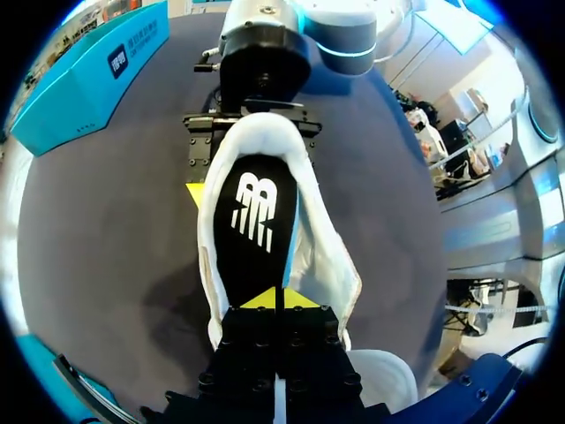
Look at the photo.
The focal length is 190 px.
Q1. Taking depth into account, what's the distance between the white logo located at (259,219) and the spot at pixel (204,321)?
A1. around 5.3 inches

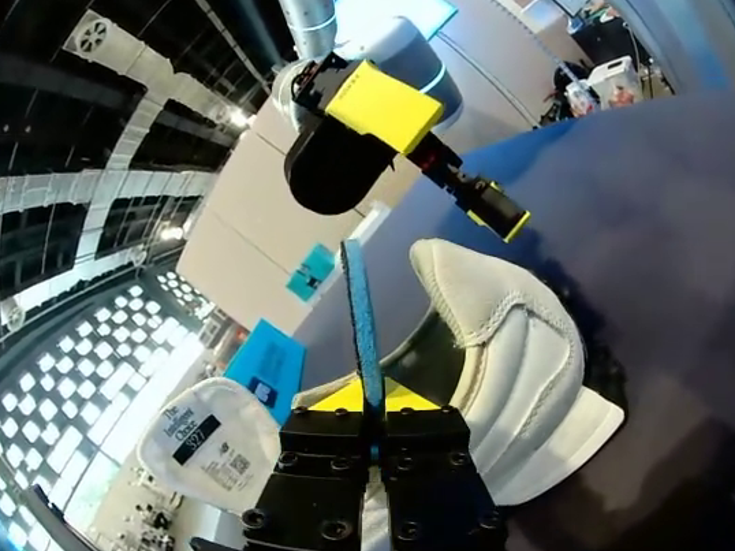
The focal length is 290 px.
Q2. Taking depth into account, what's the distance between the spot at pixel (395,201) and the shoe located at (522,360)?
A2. around 82.0 inches

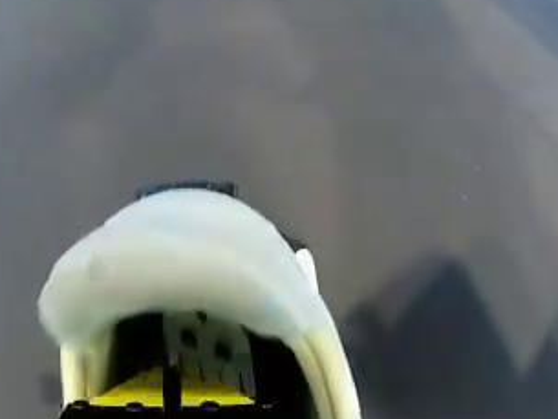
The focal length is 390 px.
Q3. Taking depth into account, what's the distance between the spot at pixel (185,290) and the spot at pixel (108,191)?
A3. around 4.6 inches

